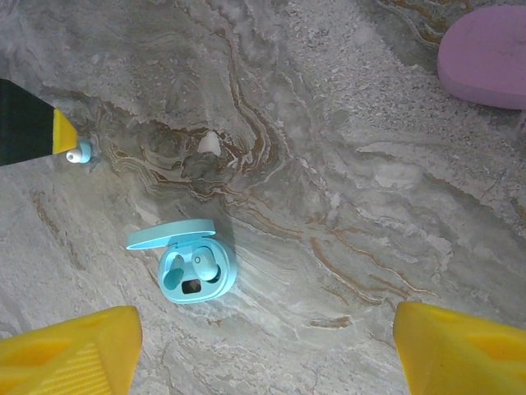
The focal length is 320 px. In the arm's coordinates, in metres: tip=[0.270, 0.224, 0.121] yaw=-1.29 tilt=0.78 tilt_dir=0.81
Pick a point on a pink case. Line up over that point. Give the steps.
Pink case: pixel (485, 58)
Spot straight below the gripper: (348, 291)
Error right in the picture ≈ 0.078 m
Error up in the picture ≈ 0.108 m
Picture right, in the arm's axes = (cos(yaw), sin(yaw)) = (cos(-1.29), sin(-1.29)) = (0.277, -0.961)
Picture up, in the arm's axes = (-sin(yaw), cos(yaw)) = (0.961, 0.277)
Move = error right * picture right + error up * picture up = 0.078 * (0.277, -0.961) + 0.108 * (0.961, 0.277) = (0.125, -0.045) m
New position = tip + move = (0.270, 0.224) + (0.125, -0.045) = (0.395, 0.179) m
Distance to move = sqrt(0.125^2 + (-0.045)^2) = 0.133 m
Lined up to begin with (within 0.02 m)? 0.133 >= 0.02, so no
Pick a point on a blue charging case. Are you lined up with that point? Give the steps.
Blue charging case: pixel (191, 267)
Spot straight below the gripper: (348, 291)
Error right in the picture ≈ -0.097 m
Error up in the picture ≈ 0.017 m
Picture right, in the arm's axes = (cos(yaw), sin(yaw)) = (cos(-1.29), sin(-1.29)) = (0.277, -0.961)
Picture up, in the arm's axes = (-sin(yaw), cos(yaw)) = (0.961, 0.277)
Move = error right * picture right + error up * picture up = -0.097 * (0.277, -0.961) + 0.017 * (0.961, 0.277) = (-0.011, 0.098) m
New position = tip + move = (0.270, 0.224) + (-0.011, 0.098) = (0.259, 0.322) m
Distance to move = sqrt((-0.011)^2 + 0.098^2) = 0.099 m
Lined up (within 0.02 m)? 0.099 >= 0.02, so no
